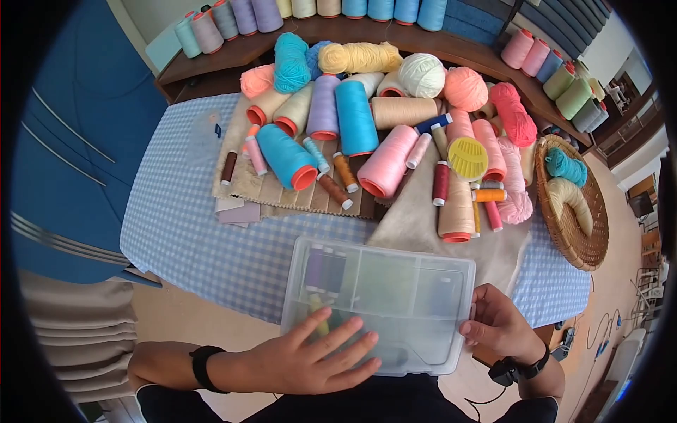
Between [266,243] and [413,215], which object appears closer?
[413,215]

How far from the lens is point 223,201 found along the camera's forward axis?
30.6 cm

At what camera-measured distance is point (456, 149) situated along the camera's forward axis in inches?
10.58

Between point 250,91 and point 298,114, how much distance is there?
116mm

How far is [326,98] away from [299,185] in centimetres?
14.2

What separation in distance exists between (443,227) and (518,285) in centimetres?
20.4

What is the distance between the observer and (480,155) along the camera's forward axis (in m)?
0.258

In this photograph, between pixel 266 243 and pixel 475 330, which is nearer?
pixel 475 330

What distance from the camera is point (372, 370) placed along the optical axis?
0.618 feet

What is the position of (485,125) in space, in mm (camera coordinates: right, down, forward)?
(238, -139, 292)

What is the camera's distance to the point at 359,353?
188 millimetres

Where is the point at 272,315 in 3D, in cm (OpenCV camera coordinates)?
(-10.4, 15.9, 27.7)

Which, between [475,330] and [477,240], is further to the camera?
[477,240]

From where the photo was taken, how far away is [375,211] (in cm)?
30.6

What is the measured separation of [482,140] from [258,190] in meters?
0.358

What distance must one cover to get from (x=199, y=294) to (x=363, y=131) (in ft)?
1.206

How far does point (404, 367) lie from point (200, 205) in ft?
1.324

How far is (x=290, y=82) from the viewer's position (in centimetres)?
29.6

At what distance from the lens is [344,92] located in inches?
11.16

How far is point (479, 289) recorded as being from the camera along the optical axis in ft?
0.771

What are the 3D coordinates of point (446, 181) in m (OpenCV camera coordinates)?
(0.138, -0.035, 0.271)
